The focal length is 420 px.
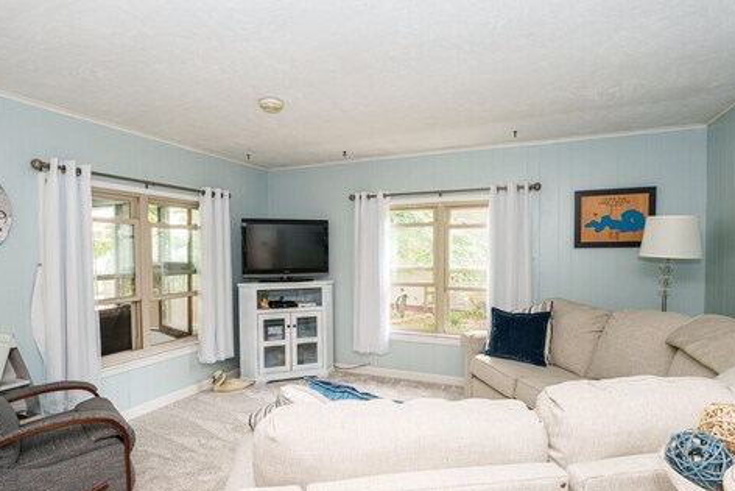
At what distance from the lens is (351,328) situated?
493cm

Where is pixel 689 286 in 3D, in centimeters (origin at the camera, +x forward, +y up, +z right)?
(378, -34, 270)

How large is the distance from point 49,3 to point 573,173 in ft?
13.2

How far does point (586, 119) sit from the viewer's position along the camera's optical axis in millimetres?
3422

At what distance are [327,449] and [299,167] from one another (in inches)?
169

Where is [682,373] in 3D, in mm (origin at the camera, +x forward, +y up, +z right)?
(2547, -720, 1777)

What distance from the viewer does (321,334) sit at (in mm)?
4668

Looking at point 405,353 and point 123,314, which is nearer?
point 123,314

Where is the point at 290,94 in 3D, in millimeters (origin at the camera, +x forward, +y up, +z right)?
(2682, 976, -505)

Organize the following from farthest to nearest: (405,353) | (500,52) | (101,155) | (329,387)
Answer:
(405,353) → (101,155) → (500,52) → (329,387)

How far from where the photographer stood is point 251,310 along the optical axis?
14.4ft

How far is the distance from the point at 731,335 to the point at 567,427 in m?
1.67

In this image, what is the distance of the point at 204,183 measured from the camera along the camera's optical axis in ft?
13.9

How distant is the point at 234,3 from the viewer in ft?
5.41

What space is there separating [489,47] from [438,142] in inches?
77.5

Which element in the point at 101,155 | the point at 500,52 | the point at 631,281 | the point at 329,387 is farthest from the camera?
the point at 631,281

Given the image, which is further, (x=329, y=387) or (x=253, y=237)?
(x=253, y=237)

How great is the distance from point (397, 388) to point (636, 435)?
10.8ft

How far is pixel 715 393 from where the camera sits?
1.31 metres

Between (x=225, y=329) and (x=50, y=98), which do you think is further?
(x=225, y=329)

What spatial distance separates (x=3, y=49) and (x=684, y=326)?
13.6 ft

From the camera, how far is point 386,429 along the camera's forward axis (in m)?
1.15

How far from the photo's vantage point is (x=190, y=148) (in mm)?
4047
